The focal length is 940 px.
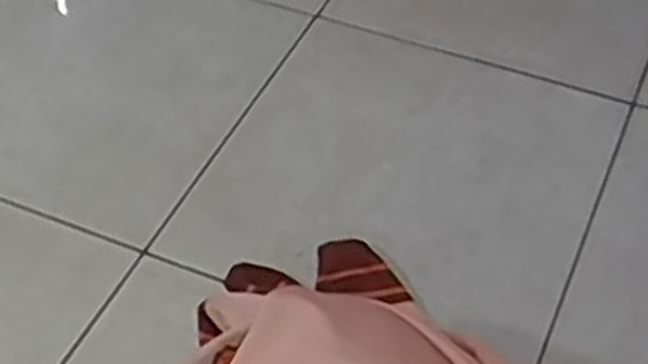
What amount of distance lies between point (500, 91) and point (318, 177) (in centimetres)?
26.1

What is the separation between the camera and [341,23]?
1150mm

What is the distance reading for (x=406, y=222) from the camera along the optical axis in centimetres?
96.8

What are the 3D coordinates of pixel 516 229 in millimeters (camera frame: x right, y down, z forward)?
(197, 49, 957)

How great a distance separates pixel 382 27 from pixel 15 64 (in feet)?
1.423

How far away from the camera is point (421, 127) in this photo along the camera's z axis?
41.92 inches

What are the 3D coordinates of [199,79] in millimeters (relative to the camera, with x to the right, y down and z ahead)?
(-139, -115, 1068)

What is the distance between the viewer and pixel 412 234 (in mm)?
958

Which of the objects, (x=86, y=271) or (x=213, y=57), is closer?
(x=86, y=271)

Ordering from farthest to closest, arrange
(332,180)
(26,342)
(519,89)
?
(519,89) → (332,180) → (26,342)

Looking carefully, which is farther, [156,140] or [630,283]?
[156,140]

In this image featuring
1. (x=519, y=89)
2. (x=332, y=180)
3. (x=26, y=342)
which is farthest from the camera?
(x=519, y=89)

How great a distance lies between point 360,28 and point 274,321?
2.053 ft

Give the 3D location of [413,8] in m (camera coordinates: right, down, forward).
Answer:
(0.114, -0.220, 1.194)

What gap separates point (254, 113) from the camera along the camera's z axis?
1.040m

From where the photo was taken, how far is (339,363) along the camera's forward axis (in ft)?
1.955

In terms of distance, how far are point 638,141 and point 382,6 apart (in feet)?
1.177

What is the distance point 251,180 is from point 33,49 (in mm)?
332

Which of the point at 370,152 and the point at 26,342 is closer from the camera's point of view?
the point at 26,342

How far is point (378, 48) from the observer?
45.30 inches

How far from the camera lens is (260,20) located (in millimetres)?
1165

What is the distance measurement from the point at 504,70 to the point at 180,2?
0.401 metres

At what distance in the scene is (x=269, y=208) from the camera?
967 millimetres
